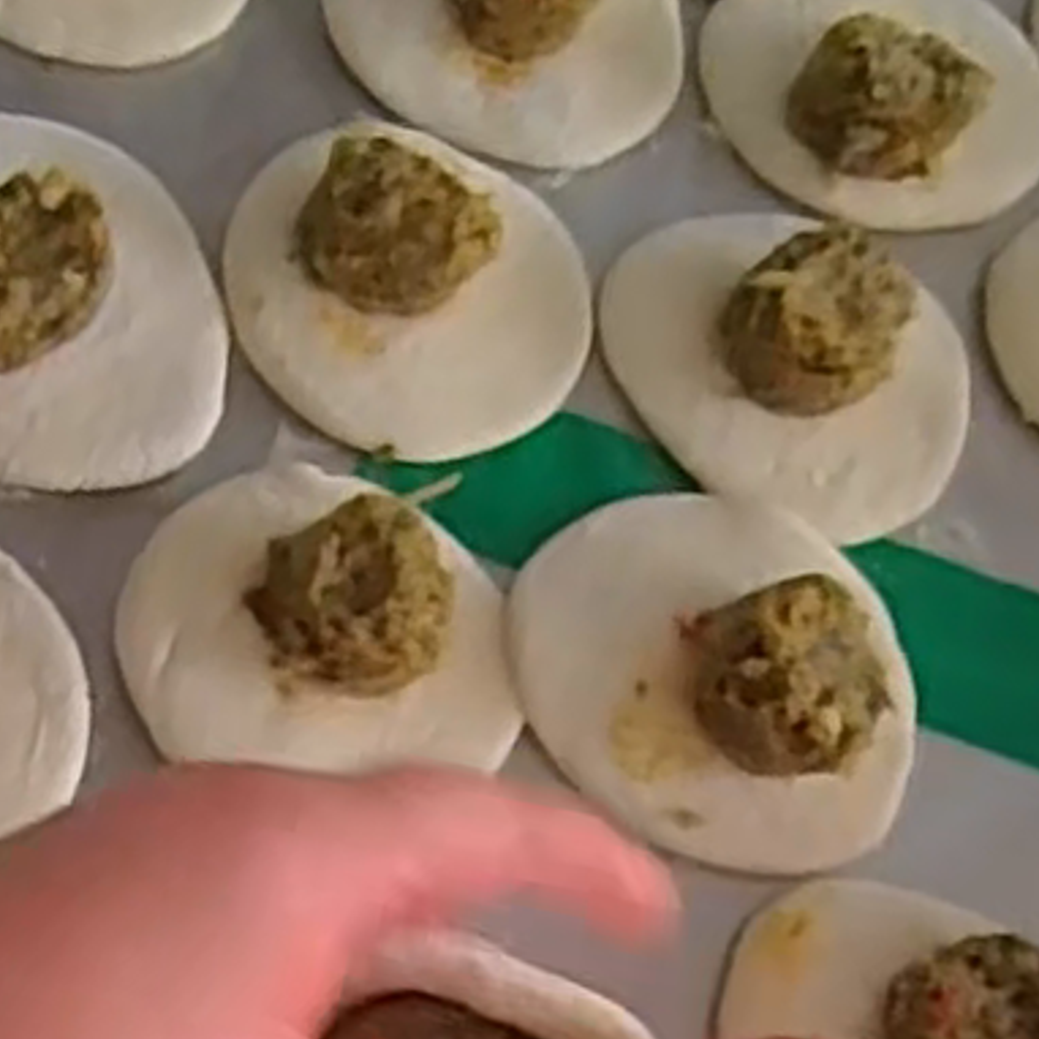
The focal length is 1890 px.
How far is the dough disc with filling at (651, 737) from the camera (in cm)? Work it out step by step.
Endpoints: (513, 683), (915, 683)
Real span: about 8.9 cm
Apparent span = 915 - 513 = 402 px
Depth = focal length * real span / apparent span = 1890 * 8.9 / 402 = 41.8 cm
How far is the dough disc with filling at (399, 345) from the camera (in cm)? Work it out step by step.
Endpoints: (221, 285), (591, 285)
Real span: about 8.7 cm
Apparent span = 591 - 221 = 370 px
Depth = focal length * real span / apparent span = 1890 * 8.7 / 370 = 44.4 cm
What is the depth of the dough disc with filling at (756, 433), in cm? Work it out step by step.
Endpoints: (601, 356), (969, 359)
Real span: about 8.8 cm
Apparent span = sqrt((969 - 601)^2 + (359 - 356)^2) = 368 px
Depth = focal length * real span / apparent span = 1890 * 8.8 / 368 = 45.2 cm
